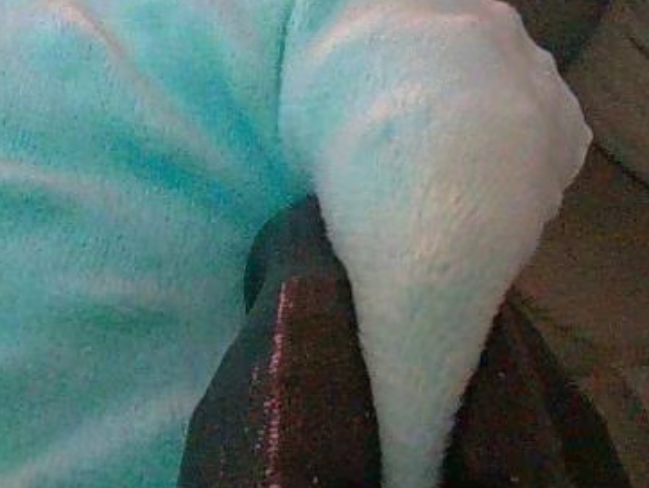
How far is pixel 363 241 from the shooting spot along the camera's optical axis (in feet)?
0.225

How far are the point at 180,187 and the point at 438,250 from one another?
0.053 metres

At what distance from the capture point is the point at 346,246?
2.79 inches

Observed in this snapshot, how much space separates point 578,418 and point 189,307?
2.10 inches

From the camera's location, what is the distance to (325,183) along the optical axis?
0.268ft

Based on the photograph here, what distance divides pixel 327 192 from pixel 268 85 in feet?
0.098

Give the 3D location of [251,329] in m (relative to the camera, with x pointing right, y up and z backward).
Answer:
(-0.007, -0.008, -0.069)

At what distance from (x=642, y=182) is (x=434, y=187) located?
3.234 ft

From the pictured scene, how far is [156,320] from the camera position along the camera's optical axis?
3.82 inches

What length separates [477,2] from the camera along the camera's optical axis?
4.32 inches

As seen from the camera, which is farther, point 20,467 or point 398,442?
point 20,467

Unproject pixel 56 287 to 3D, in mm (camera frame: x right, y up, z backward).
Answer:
(-34, -6, -94)

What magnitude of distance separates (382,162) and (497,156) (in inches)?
0.42

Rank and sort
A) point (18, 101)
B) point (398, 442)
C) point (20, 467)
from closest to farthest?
point (398, 442)
point (20, 467)
point (18, 101)

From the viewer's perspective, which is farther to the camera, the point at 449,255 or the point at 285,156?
the point at 285,156

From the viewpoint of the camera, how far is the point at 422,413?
0.207 feet

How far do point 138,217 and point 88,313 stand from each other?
0.016m

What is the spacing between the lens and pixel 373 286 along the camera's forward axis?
0.066 meters

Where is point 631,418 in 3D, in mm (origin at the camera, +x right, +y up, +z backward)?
(280, -158, -693)

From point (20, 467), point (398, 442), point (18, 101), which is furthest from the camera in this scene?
point (18, 101)

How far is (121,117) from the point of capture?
0.344 feet

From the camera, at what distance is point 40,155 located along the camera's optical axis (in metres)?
0.101

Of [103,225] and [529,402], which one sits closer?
[529,402]
